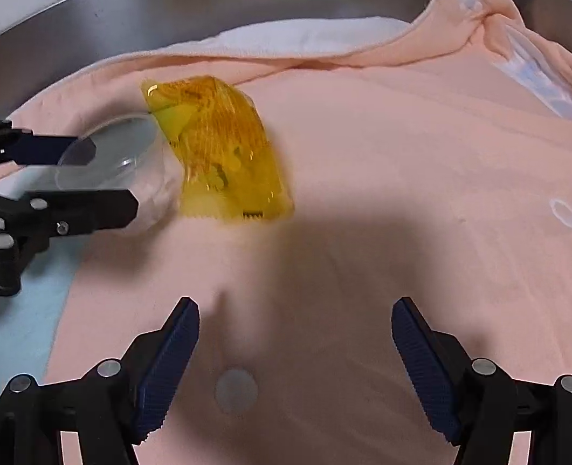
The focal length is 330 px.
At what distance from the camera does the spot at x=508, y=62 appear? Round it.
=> 12 inches
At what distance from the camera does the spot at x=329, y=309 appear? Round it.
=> 6 inches
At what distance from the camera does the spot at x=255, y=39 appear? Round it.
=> 10 inches
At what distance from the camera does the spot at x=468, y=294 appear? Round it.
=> 6 inches
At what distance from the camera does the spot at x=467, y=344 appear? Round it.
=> 5 inches
